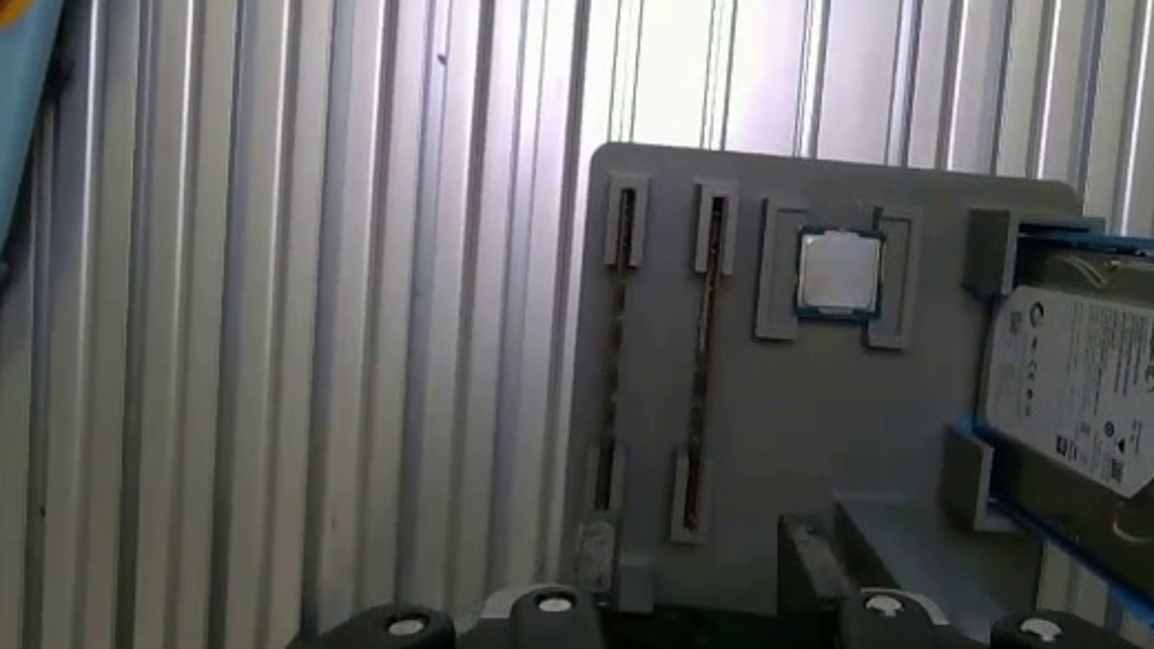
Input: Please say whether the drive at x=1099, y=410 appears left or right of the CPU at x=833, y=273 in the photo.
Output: right
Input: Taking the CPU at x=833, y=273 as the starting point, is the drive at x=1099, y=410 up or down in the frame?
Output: down
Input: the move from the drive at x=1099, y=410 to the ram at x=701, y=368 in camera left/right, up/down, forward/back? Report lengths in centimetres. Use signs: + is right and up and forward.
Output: (-12.4, +0.5, +8.0)
